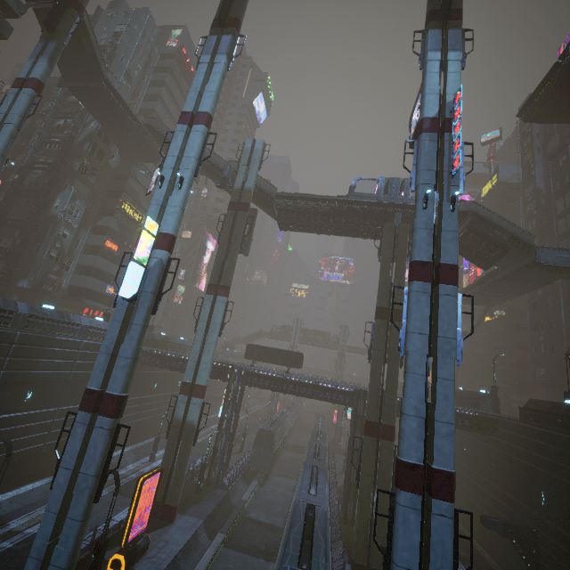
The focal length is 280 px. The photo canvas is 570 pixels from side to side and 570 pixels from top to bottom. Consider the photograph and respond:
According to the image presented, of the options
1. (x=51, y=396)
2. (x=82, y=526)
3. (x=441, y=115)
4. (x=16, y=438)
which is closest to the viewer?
(x=82, y=526)

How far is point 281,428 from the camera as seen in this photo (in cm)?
4359

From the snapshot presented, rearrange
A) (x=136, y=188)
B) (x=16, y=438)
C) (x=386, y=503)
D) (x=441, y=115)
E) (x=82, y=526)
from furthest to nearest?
(x=136, y=188) > (x=16, y=438) > (x=386, y=503) > (x=441, y=115) > (x=82, y=526)

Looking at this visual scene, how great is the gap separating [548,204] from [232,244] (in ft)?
148

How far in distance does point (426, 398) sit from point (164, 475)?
2144 centimetres

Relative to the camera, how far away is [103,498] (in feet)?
77.4

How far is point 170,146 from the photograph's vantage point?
1861 cm

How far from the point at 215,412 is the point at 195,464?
31.3 m

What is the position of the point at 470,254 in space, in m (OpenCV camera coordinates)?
(18.49, -3.06, 28.38)

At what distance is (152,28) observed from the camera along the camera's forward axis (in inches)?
1772

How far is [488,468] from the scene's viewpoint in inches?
1101

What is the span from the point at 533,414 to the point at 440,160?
74.0 ft

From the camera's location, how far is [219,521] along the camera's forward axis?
24.8m

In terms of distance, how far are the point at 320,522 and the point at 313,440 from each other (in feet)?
72.2

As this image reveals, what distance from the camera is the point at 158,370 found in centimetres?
3972

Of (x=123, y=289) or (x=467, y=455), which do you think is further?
(x=467, y=455)

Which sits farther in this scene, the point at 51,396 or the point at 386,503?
the point at 51,396

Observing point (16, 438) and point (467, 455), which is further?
point (467, 455)

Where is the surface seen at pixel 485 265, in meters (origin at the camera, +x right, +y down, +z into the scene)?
(19.82, -1.89, 28.12)

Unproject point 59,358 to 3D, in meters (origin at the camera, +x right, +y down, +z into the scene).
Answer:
(-19.56, 6.36, 24.69)

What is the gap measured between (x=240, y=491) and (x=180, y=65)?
2597 inches

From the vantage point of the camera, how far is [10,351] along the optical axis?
20828 mm

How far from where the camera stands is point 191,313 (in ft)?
227
